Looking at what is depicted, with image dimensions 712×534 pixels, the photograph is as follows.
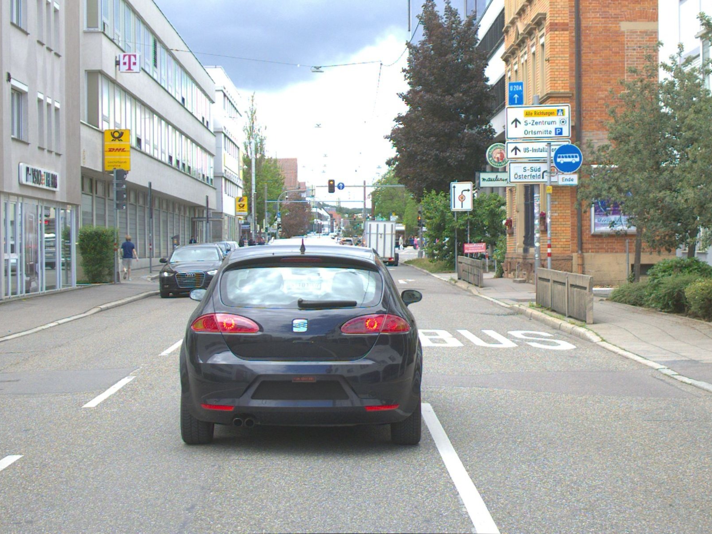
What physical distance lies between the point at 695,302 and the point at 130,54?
40986mm

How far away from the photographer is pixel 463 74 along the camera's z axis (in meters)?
69.7

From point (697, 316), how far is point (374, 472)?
16.6 m

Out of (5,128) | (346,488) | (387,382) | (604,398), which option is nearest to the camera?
(346,488)

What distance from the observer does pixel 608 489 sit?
30.6 feet

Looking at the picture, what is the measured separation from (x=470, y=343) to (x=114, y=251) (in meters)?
28.7

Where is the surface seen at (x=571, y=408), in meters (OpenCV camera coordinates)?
(1.95, 1.27, 13.79)

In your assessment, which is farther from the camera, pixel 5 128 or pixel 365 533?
pixel 5 128

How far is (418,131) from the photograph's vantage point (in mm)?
72481

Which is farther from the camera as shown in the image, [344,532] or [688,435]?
[688,435]

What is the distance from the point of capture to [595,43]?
4137 cm

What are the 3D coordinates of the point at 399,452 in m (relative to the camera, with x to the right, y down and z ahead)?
(0.30, 1.28, 10.64)

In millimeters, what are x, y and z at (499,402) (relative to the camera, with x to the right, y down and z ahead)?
(1334, 1251, 14225)

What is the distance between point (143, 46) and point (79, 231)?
22.6 m

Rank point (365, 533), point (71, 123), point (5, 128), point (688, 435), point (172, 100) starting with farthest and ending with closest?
point (172, 100), point (71, 123), point (5, 128), point (688, 435), point (365, 533)

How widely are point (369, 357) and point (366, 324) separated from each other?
0.87ft

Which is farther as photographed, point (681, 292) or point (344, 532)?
point (681, 292)

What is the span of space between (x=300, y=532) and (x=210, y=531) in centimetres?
48

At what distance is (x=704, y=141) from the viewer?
2813cm

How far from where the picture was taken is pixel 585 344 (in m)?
22.4

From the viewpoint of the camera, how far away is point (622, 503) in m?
8.84

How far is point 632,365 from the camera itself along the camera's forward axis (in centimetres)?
1888

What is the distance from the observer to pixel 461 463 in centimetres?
1030
